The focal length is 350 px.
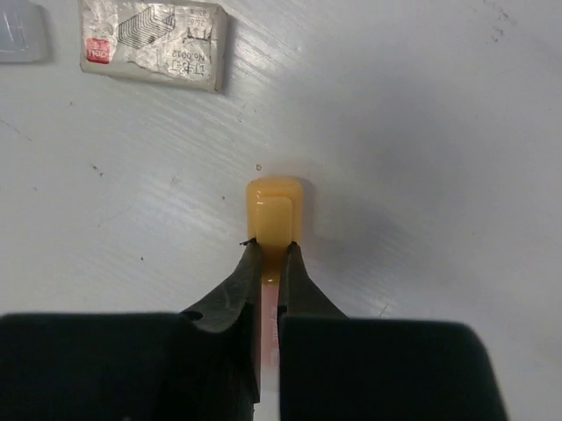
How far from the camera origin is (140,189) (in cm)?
16.3

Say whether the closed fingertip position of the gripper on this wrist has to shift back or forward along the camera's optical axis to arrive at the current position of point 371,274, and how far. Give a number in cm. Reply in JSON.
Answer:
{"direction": "forward", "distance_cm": 2.5}

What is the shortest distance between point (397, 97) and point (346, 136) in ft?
0.087

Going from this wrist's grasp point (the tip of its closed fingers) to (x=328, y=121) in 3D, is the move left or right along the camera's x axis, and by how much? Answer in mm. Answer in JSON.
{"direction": "right", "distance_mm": 23}

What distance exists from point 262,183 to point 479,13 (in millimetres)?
110

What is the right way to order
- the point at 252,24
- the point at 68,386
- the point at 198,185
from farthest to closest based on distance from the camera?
the point at 198,185 → the point at 252,24 → the point at 68,386

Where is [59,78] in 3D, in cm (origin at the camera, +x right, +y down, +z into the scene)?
(-9.9, -5.6, 14.7)

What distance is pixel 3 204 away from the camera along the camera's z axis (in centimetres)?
16.7

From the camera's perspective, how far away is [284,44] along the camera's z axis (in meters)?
0.140

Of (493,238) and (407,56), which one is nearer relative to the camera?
(407,56)

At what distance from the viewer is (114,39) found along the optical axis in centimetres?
12.7

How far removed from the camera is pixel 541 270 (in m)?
0.170

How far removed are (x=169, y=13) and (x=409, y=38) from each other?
94 millimetres

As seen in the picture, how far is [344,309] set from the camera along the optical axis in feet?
0.594

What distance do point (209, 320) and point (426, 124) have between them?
12.4 cm

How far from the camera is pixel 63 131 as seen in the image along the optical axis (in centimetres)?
15.5

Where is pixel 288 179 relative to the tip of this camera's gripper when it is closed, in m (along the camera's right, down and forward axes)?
(0.006, -0.032, 0.006)

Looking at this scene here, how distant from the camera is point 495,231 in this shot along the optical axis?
0.164 metres

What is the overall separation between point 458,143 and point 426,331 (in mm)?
140

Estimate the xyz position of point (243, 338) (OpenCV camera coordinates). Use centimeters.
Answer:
(-0.9, 2.5, 6.5)

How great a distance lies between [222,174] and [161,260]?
0.057m

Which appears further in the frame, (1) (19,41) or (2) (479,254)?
(2) (479,254)

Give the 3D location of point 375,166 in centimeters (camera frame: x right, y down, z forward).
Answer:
(3.9, -1.9, 15.6)

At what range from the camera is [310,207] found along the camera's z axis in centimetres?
16.3

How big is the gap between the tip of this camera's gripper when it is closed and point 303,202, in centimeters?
2.8

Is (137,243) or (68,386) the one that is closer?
(68,386)

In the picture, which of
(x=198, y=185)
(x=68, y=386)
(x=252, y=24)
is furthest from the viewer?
(x=198, y=185)
